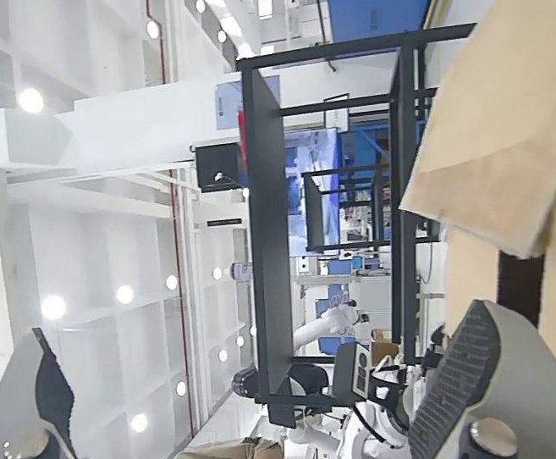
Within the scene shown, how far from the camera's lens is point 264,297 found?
944mm

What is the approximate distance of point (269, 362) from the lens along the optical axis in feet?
3.026

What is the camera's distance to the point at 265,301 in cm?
94.2

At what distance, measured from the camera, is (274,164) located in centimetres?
112.5

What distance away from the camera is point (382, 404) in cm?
48.0
